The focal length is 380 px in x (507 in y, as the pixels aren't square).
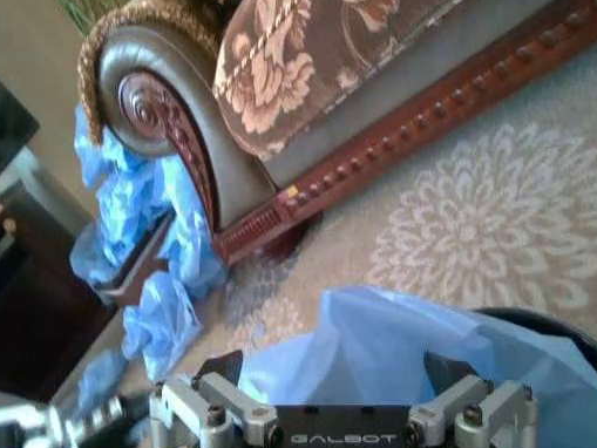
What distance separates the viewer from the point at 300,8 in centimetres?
66.4

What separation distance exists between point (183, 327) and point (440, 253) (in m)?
0.796

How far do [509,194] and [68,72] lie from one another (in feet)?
7.444

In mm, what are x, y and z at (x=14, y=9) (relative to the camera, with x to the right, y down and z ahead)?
(-1427, -807, 1976)

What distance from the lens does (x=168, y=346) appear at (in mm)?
1180

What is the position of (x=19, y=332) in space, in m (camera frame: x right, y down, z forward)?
(-1.321, 0.386, 1.827)

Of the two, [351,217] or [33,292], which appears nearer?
[351,217]

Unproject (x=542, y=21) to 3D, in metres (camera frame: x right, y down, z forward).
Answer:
(0.413, -0.257, 0.635)

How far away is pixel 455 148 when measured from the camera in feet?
2.776

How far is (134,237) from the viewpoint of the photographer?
1.426m

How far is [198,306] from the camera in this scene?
4.303 ft

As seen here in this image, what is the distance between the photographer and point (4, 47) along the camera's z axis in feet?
6.312

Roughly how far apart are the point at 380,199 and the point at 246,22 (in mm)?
438

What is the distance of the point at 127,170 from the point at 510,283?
1.270 meters

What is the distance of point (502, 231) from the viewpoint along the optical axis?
0.648m

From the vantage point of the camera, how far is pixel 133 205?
4.550 feet

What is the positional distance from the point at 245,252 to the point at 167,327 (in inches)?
13.63

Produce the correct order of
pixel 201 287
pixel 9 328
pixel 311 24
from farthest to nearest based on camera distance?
pixel 9 328
pixel 201 287
pixel 311 24

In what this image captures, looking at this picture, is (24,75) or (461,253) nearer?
(461,253)

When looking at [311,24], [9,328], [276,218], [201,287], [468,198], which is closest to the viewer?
[311,24]

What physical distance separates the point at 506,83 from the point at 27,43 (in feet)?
7.389

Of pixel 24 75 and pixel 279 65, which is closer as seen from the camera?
pixel 279 65

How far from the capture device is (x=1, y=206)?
1.781m
